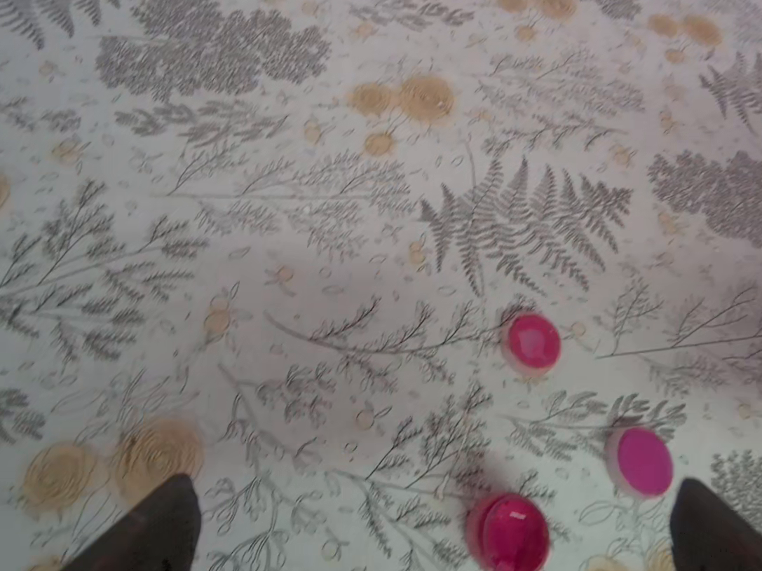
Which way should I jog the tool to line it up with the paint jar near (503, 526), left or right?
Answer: right
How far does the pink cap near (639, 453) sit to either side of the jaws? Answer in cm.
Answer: right: 9.9 cm
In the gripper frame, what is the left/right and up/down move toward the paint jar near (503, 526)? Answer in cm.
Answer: right: 2.4 cm, down: 11.1 cm
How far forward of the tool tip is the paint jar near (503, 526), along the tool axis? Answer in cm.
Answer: 6.4 cm
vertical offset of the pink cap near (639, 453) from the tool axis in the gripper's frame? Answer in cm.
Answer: down: 11.8 cm
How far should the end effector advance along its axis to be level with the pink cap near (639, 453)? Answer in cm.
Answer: 10.5 cm
